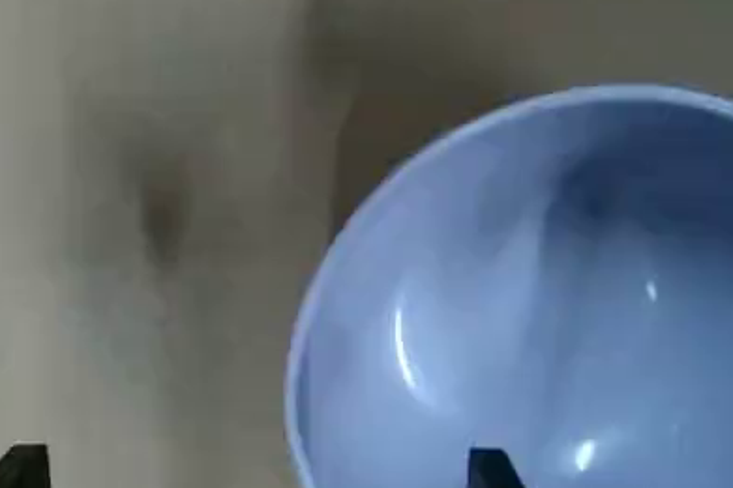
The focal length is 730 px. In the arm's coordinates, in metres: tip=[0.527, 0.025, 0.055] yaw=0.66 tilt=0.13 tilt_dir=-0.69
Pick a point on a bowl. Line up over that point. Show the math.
Bowl: at (625, 288)
Spot straight below the gripper: (271, 345)
Gap right in the picture ≈ 0.098 m
Gap up in the picture ≈ 0.020 m
Picture right, in the arm's axes = (cos(yaw), sin(yaw)) = (cos(0.66), sin(0.66)) = (0.790, 0.613)
Picture up, in the arm's axes = (-sin(yaw), cos(yaw)) = (-0.613, 0.790)
Move = gap right × picture right + gap up × picture up = 0.098 × (0.790, 0.613) + 0.020 × (-0.613, 0.790) = (0.065, 0.076) m
New position = tip + move = (0.527, 0.025) + (0.065, 0.076) = (0.592, 0.101) m
Distance to move = √(0.065² + 0.076²) = 0.100 m
Lined up before the move (within 0.02 m)? 0.100 ≥ 0.02, so no
